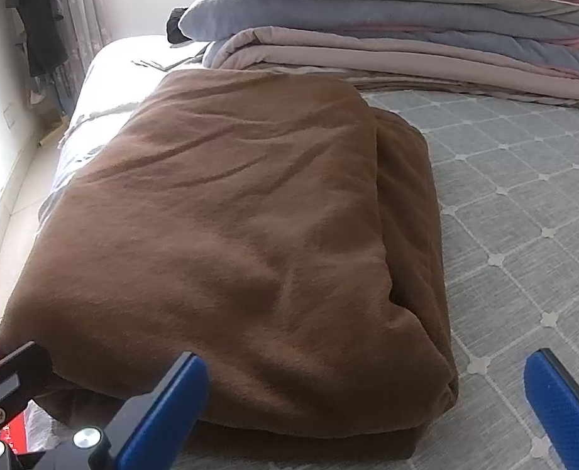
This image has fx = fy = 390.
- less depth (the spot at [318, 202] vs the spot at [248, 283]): the spot at [248, 283]
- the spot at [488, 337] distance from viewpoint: 11 inches
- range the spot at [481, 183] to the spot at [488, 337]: 9 inches
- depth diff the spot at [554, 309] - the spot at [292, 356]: 3 inches
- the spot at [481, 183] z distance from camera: 17 inches
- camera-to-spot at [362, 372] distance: 8 inches
